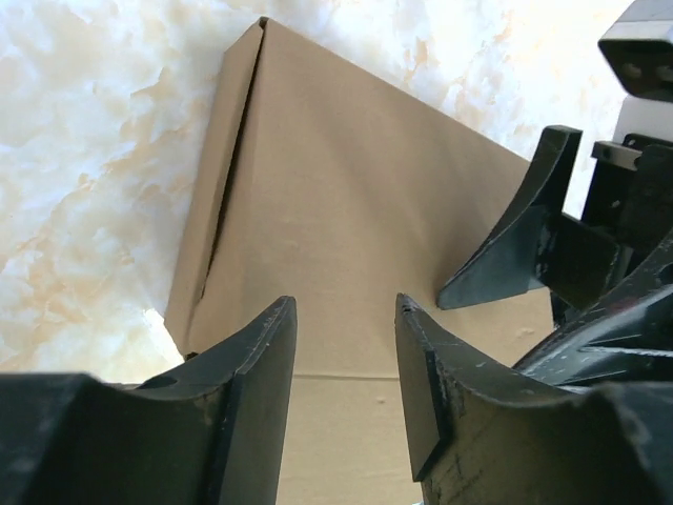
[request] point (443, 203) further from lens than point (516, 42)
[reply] nope
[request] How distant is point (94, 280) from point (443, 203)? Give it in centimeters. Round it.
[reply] about 22 centimeters
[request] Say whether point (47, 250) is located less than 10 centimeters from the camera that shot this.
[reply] nope
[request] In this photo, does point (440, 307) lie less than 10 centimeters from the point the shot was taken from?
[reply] nope
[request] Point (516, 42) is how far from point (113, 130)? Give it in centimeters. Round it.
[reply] about 37 centimeters
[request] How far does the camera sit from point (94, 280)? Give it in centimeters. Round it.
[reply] about 25 centimeters
